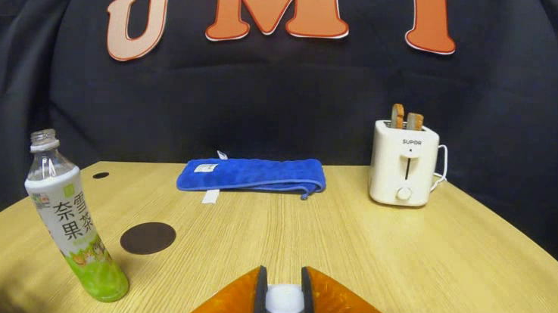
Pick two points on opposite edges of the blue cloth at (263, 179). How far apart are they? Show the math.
True size ~ 37.3 cm
Edges: (178, 179), (325, 179)
Size in the image = 325 - 178 = 147 px
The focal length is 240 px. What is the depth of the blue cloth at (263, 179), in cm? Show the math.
Distance = focal length * true size / size in the image = 240 * 37.3 / 147 = 60.9 cm
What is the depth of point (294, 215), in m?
0.443
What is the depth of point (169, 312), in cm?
19.3
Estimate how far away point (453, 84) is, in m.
0.601
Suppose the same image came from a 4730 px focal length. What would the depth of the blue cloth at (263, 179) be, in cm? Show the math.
Distance = focal length * true size / size in the image = 4730 * 37.3 / 147 = 1200.2 cm
